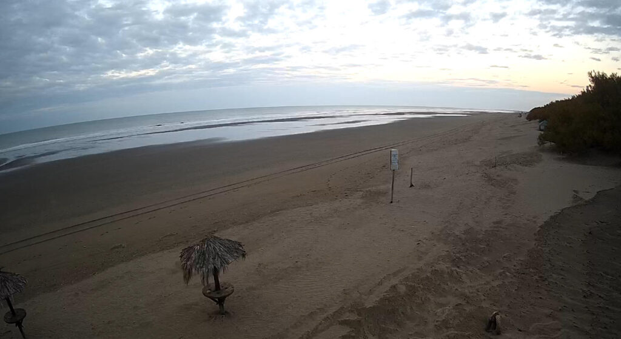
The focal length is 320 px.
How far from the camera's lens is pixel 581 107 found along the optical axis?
47.5 feet

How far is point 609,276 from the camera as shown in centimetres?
594

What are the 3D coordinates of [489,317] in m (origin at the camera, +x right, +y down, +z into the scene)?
(2.71, 2.24, 4.90)

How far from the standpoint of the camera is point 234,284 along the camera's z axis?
621 centimetres

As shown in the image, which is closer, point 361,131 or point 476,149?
point 476,149

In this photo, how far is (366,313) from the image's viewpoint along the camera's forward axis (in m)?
5.16

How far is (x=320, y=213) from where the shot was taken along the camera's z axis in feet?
32.0

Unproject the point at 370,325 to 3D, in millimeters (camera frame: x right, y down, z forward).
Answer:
(908, 2369, 4918)

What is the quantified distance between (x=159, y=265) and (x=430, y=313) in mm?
5665

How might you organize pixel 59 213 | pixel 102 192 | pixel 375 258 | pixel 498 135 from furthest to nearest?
pixel 498 135, pixel 102 192, pixel 59 213, pixel 375 258

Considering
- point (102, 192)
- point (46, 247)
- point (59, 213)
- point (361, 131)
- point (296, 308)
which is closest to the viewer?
point (296, 308)

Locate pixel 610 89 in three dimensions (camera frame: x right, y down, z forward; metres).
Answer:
(13.20, -3.52, 14.22)

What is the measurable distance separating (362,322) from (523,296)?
2.80 m

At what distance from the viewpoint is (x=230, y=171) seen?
16.8 metres

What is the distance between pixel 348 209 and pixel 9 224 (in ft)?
37.7

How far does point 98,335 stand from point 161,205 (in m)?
7.07

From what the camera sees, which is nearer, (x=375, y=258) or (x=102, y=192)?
(x=375, y=258)

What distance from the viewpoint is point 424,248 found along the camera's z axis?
7.19m

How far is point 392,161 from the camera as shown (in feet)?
31.7

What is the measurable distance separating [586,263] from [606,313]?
5.52 ft

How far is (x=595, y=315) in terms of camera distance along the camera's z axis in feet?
16.2

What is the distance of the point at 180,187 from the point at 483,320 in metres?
12.6

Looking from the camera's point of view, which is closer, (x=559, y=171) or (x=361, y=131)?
(x=559, y=171)
